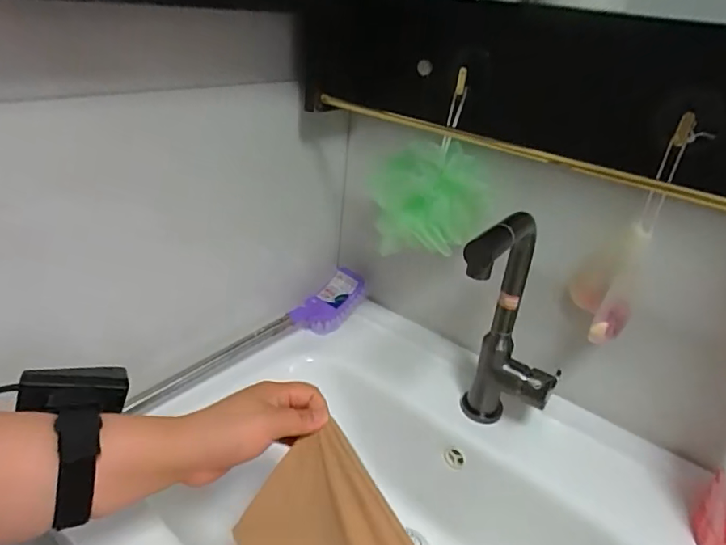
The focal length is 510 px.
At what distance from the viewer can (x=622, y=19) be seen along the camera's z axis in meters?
0.405

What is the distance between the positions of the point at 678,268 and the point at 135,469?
50.6cm

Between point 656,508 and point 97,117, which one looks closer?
point 97,117

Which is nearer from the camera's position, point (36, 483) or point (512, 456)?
point (36, 483)

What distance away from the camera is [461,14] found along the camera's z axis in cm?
48.6

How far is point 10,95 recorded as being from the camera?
0.386 metres

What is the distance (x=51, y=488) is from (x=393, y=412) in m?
0.413

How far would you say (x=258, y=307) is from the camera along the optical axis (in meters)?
0.842

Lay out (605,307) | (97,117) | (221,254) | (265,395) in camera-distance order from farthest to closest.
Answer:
(221,254) → (605,307) → (97,117) → (265,395)

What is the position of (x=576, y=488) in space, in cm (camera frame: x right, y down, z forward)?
(24.0, 24.4, 57.2)

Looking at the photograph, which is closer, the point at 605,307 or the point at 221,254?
the point at 605,307

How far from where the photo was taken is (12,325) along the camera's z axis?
48.1 centimetres

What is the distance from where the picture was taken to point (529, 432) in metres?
0.614

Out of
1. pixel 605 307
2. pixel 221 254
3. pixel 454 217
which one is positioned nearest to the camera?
pixel 605 307

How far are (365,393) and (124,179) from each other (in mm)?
388

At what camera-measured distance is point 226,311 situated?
840 millimetres

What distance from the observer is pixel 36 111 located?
1.333 feet

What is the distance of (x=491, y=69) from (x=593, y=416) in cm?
42.1

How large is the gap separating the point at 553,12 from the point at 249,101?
1.098ft

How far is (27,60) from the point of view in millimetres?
375

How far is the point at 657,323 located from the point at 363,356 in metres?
0.366

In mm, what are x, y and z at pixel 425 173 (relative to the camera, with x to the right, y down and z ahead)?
(69, -109, 559)

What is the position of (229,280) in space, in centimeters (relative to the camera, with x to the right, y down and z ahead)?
(-21.7, 1.4, 82.3)
